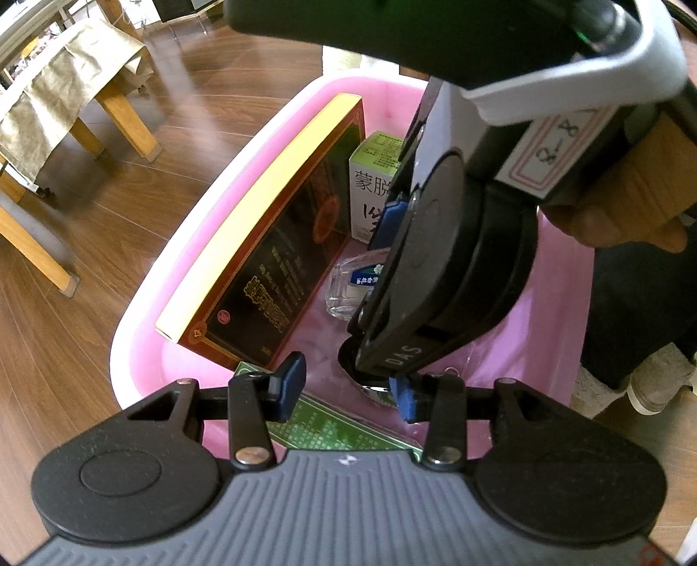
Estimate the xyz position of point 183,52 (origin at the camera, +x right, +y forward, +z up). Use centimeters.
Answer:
(-73.6, 101.4, 101.5)

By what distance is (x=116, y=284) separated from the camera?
1.777 feet

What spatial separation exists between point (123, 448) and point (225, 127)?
81.0 cm

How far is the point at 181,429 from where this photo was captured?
0.064m

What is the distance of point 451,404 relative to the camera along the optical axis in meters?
0.081

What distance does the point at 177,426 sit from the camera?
6.5 centimetres

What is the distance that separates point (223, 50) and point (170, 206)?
0.800 m

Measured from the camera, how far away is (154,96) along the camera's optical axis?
85.8cm

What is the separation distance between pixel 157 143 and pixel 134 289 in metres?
0.400

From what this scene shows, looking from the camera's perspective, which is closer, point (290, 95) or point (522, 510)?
point (522, 510)

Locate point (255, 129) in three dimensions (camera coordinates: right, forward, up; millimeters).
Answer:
(-223, 672, 357)

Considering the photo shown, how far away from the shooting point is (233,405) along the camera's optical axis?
0.263 feet

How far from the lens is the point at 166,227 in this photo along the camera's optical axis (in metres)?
0.581

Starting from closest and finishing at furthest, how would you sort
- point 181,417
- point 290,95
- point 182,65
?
1. point 181,417
2. point 290,95
3. point 182,65

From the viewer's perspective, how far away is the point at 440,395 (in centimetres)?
8.6

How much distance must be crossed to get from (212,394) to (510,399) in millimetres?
90

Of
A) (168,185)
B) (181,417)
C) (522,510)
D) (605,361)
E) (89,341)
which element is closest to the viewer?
(522,510)

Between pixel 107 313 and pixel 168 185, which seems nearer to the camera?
pixel 107 313

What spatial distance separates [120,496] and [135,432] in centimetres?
2.2

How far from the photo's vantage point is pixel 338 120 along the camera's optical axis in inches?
7.11

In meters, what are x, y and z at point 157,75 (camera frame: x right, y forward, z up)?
(-0.798, 0.951, 0.857)

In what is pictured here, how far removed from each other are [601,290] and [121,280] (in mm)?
796

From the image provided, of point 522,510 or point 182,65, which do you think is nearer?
point 522,510
